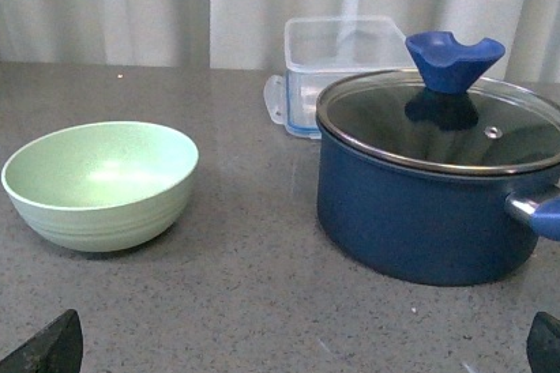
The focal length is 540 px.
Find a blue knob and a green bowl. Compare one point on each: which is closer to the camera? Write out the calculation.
Blue knob: pixel (450, 67), depth ≈ 33.5 cm
Green bowl: pixel (100, 187), depth ≈ 44.2 cm
Depths: 33.5 < 44.2
Closer to the camera: blue knob
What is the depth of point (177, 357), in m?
0.306
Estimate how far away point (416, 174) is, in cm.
31.3
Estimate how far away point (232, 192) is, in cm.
46.6
